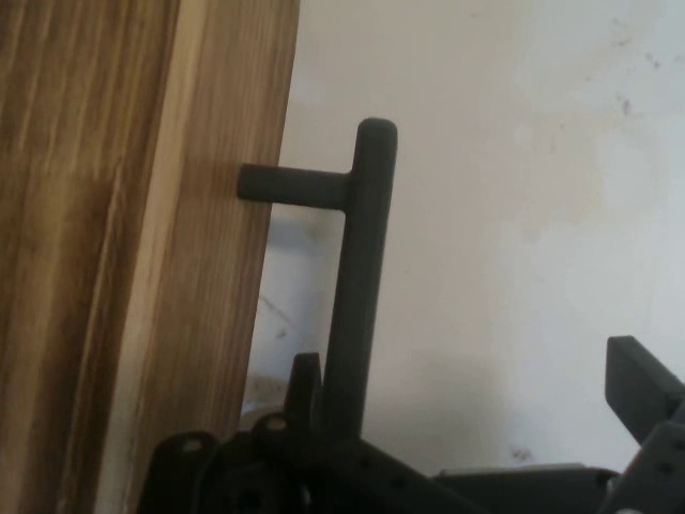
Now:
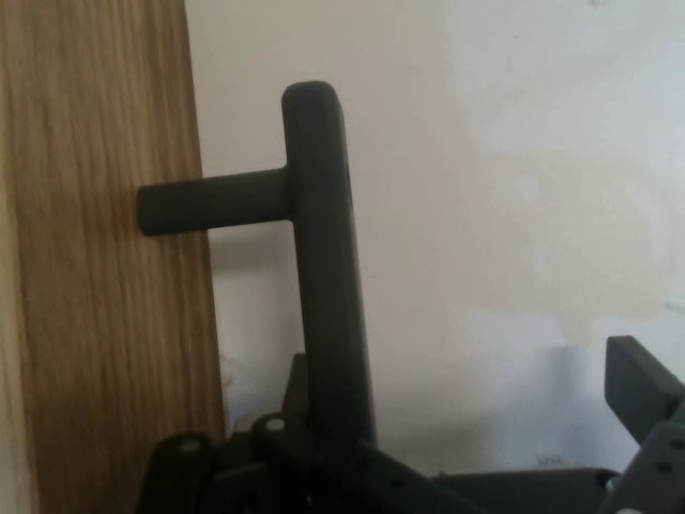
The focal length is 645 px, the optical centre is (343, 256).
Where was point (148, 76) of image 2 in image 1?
[265, 86]
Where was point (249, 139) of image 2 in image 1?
[320, 148]
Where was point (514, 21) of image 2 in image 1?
[540, 108]
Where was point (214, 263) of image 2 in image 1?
[270, 235]
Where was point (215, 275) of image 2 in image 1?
[268, 244]
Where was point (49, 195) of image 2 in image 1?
[201, 153]
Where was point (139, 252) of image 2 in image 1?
[233, 208]
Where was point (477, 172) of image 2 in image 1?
[487, 214]
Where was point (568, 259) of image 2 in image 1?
[540, 295]
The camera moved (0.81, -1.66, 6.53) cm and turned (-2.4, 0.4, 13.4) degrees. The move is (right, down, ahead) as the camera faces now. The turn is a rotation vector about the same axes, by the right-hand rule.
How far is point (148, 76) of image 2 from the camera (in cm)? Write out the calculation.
In image 1: (265, 86)
Lens distortion: small
Corrected for the turn = (265, 86) rotated by (2.4, -0.4, -13.4) degrees = (219, 80)
Disparity in x = 219 - 148 = 71 px
Pixels from centre = 219 - 343 = -124 px
Depth = (focal length × move right - pixels from centre × move ahead) / disparity = (645 × 0.81 - (-124) × 6.53) / 71 = (522.45 - (-809.72)) / 71 = 1332.17 / 71 = 18.8 cm
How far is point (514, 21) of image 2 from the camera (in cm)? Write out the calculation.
In image 1: (540, 108)
Lens distortion: small
Corrected for the turn = (540, 108) rotated by (2.4, -0.4, -13.4) degrees = (494, 38)
Disparity in x = 494 - 514 = -20 px
Pixels from centre = 494 - 343 = 151 px
Depth = (focal length × move right - pixels from centre × move ahead) / disparity = (645 × 0.81 - 151 × 6.53) / (-20) = (522.45 - 986.03) / (-20) = -463.58 / (-20) = 23.2 cm
